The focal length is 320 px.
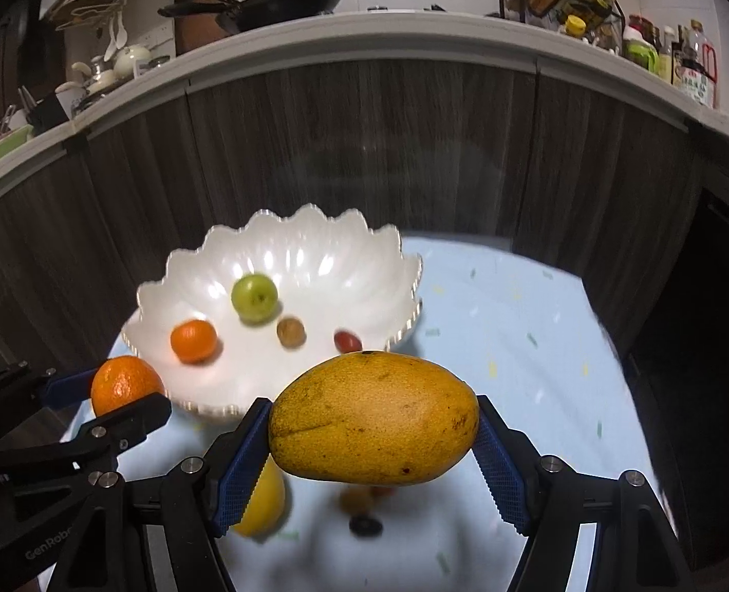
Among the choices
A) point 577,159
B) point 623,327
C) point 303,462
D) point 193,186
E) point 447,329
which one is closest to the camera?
point 303,462

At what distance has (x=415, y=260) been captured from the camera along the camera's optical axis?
0.28 metres

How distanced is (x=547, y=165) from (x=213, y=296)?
538 millimetres

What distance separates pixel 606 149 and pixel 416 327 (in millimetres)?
472

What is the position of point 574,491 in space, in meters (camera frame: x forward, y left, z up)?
(0.054, -0.052, -0.047)

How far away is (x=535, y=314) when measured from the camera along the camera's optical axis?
30.7 cm

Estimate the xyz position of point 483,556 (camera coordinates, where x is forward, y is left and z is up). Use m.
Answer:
(0.139, -0.075, -0.164)

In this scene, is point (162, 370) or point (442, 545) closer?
point (442, 545)

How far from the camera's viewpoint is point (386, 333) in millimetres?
265

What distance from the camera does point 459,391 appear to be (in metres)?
0.10

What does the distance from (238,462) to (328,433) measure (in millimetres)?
30

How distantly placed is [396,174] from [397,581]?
0.53m

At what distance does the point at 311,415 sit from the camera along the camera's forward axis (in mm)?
96

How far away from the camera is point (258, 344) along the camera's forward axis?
29.2 cm

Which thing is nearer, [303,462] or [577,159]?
[303,462]

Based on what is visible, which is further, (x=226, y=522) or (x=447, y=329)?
(x=447, y=329)

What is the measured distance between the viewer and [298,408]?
3.90 inches

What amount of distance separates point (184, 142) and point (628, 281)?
97.3cm

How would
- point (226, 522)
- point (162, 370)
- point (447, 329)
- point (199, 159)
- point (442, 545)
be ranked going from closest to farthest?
point (226, 522), point (442, 545), point (162, 370), point (447, 329), point (199, 159)

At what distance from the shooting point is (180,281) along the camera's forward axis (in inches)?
12.53

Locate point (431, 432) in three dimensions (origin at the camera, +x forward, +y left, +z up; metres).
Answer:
(0.087, -0.020, -0.040)

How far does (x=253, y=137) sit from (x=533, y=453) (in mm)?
573

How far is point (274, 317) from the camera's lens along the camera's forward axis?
321mm
